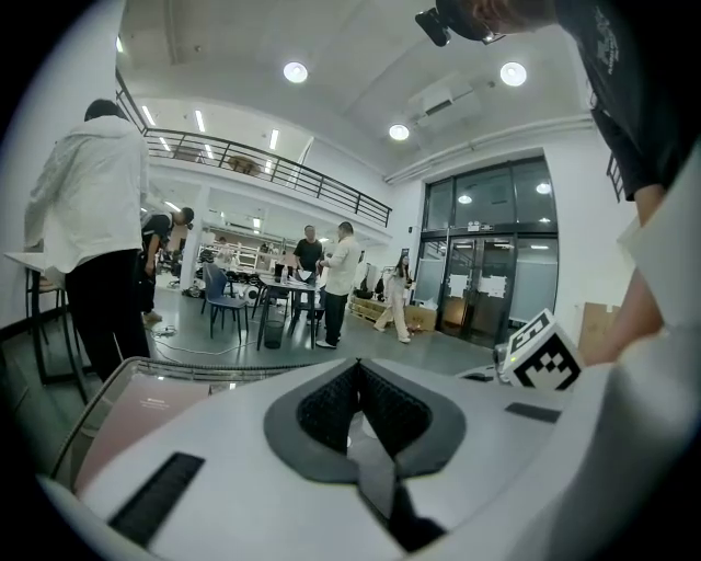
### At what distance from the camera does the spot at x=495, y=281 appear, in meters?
2.794

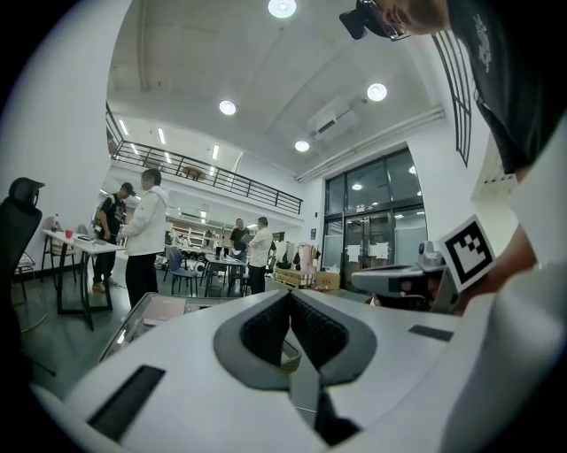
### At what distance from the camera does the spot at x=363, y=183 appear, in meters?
4.098

